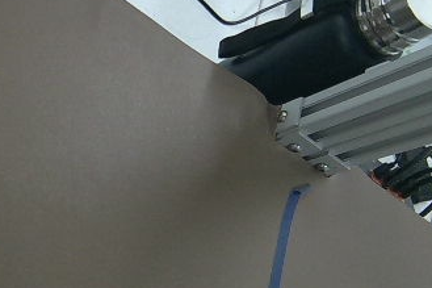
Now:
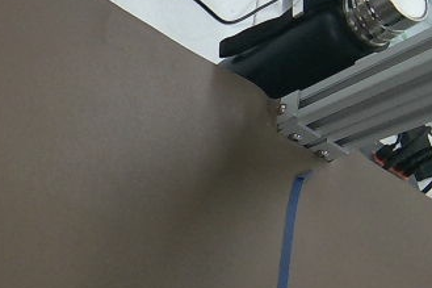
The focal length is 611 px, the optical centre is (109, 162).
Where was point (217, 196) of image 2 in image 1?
[208, 205]
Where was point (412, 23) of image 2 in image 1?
[429, 31]
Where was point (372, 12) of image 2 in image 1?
[387, 17]
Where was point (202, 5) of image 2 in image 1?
[203, 3]
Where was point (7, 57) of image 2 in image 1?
out of view
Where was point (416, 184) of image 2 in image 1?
[412, 207]
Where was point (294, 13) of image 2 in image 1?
[302, 14]
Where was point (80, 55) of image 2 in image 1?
[69, 43]
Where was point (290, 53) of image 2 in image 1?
[295, 57]
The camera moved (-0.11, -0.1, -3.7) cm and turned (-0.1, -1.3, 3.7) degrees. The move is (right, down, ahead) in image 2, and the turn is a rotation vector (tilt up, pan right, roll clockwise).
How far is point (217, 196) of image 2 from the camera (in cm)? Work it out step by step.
In image 1: (208, 205)
Lens distortion: small
With the camera's turn undone = (208, 205) rotated by (0.1, 1.3, -3.7) degrees = (225, 197)
Parallax in x = 225 − 217 = 8 px, too small to triangulate
Depth by eye ≈ 45.9 cm
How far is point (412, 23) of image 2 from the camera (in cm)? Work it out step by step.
In image 1: (429, 31)
Lens distortion: small
With the camera's turn undone = (429, 31) rotated by (0.1, 1.3, -3.7) degrees = (438, 7)
Parallax in x = 438 − 412 = 26 px
Pixels from centre = 438 − 109 = 329 px
Depth = (focal length × move right − pixels from centre × move ahead) ÷ parallax = (611 × (-0.11) − 329 × (-3.7)) ÷ 26 = (-67.21 − (-1217.3)) ÷ 26 = 1150.09 ÷ 26 = 44.2 cm
